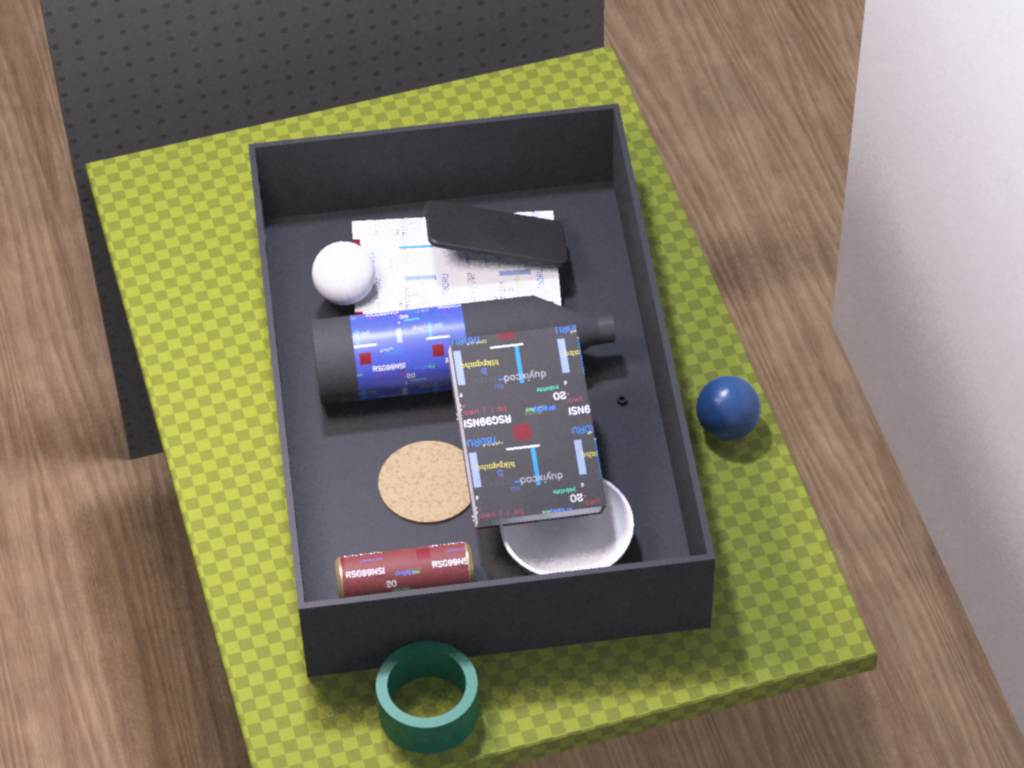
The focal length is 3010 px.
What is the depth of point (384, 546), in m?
3.034
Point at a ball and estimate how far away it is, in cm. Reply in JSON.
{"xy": [728, 408], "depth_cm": 306.2}
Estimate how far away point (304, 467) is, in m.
3.096
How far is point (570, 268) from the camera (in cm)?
325.3
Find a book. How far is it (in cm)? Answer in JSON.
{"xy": [525, 427], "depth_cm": 299.5}
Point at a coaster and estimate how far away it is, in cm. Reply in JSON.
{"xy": [425, 482], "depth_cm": 307.7}
